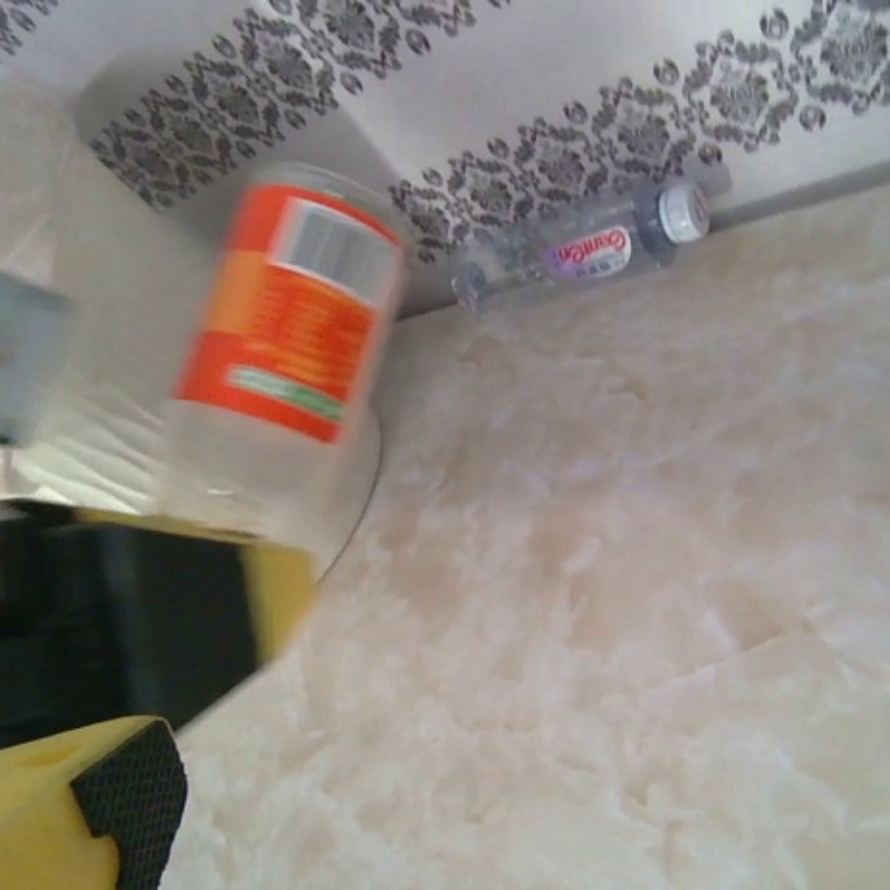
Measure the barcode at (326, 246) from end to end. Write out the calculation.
Real size ≈ 3.8 cm
Edge pixels: (282, 226), (394, 277)
Size in the image = √((394 - 282)² + (277 - 226)²) = 123 px
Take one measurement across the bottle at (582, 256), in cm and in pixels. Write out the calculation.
Real size ≈ 5.0 cm
Edge pixels: (569, 209), (592, 287)
Size in the image = √((592 - 569)² + (287 - 209)²) = 81 px
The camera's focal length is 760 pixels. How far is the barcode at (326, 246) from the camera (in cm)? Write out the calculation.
Depth = focal length · real size / size in the image = 760 · 3.8 / 123 = 23.5 cm
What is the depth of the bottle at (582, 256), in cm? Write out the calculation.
Depth = focal length · real size / size in the image = 760 · 5.0 / 81 = 46.9 cm
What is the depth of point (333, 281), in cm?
24.0
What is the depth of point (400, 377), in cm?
59.9
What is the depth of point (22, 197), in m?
0.36
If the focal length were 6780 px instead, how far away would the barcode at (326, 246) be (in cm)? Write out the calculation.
Depth = focal length · real size / size in the image = 6780 · 3.8 / 123 = 209.5 cm
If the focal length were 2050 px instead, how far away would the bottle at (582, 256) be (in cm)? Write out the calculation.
Depth = focal length · real size / size in the image = 2050 · 5.0 / 81 = 126.5 cm
